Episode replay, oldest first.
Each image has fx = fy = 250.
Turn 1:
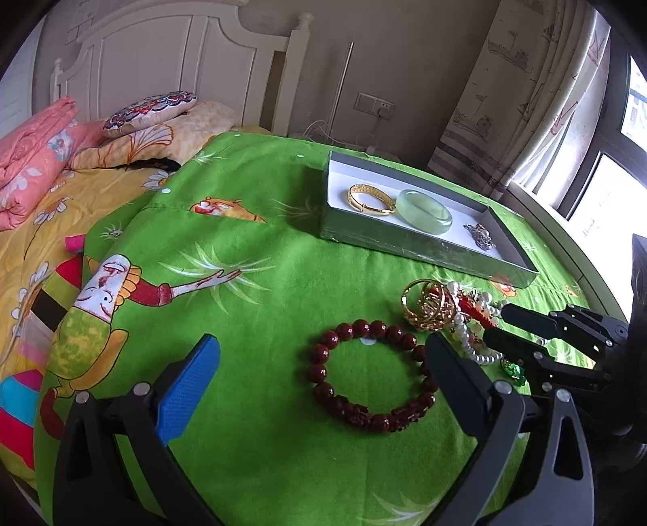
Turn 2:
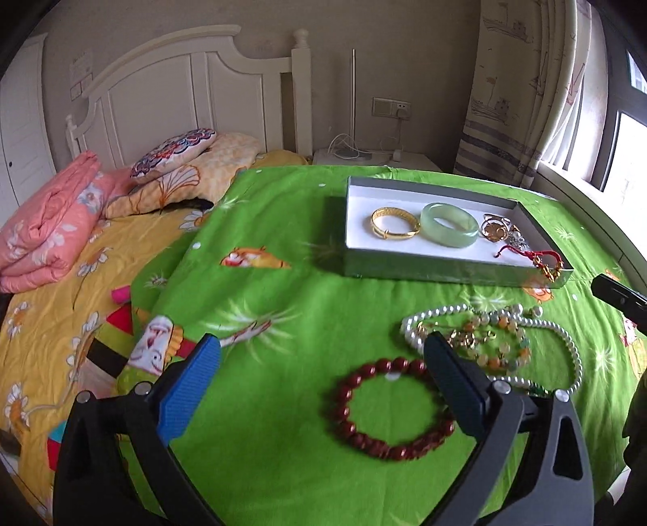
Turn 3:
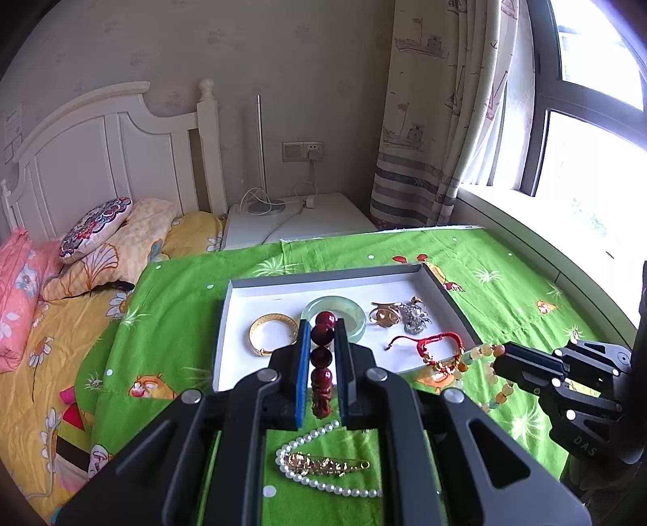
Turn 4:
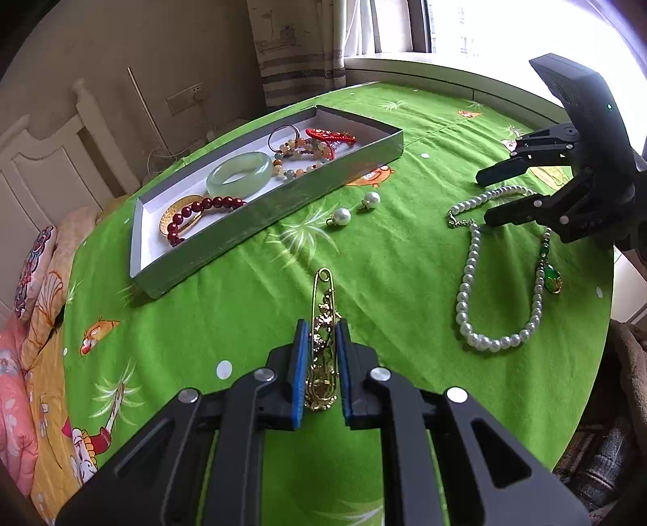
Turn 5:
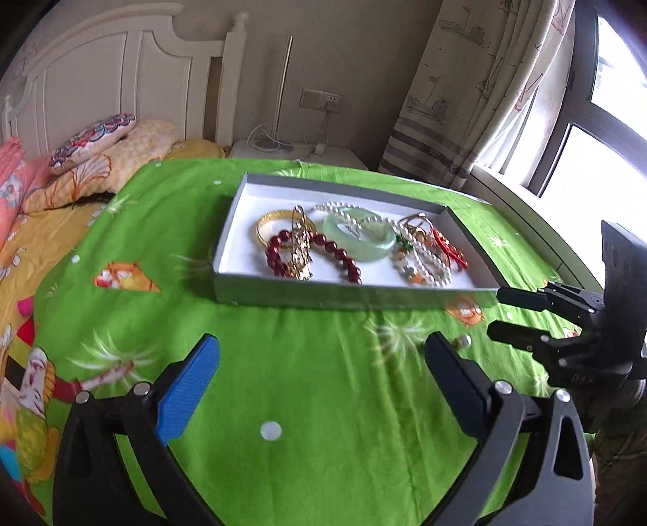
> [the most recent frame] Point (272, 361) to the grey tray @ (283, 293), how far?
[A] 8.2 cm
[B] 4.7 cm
[B]
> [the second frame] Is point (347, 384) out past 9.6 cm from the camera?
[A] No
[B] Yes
[B]
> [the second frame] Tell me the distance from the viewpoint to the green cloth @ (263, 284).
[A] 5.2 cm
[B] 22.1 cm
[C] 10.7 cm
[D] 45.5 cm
[B]
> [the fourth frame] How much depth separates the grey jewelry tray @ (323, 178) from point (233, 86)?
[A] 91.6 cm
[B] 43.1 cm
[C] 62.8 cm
[C]
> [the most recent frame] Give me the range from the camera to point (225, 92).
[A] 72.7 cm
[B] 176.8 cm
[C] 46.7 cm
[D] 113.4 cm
[A]
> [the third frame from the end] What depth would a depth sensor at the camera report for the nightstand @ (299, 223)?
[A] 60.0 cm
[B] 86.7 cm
[B]
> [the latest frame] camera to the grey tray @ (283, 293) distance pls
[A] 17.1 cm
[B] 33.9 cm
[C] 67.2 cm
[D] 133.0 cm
[A]
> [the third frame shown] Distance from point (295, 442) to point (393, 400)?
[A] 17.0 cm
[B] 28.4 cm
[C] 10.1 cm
[A]
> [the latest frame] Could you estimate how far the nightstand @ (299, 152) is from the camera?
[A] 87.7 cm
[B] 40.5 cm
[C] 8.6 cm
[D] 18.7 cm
[A]
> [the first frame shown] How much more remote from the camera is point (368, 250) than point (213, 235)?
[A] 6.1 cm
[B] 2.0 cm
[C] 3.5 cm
[C]
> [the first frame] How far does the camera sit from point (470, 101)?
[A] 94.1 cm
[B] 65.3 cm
[B]
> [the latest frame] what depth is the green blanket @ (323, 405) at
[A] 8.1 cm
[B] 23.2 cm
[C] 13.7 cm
[C]
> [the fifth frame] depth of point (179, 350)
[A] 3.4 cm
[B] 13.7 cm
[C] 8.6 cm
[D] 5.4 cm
[B]
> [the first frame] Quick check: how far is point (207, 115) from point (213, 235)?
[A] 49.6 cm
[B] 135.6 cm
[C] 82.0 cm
[C]
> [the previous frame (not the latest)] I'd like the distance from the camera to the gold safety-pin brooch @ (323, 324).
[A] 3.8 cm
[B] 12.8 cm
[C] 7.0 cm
[B]
